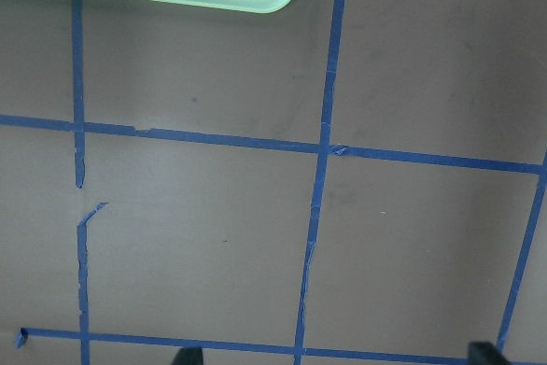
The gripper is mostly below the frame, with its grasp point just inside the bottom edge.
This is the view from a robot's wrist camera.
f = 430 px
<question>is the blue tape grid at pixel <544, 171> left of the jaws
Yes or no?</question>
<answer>No</answer>
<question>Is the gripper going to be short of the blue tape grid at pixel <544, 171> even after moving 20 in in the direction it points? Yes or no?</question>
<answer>No</answer>
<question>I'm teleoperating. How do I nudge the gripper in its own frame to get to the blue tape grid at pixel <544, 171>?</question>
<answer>Right: 9.5 in, then up: 2.2 in, then forward: 12.0 in</answer>
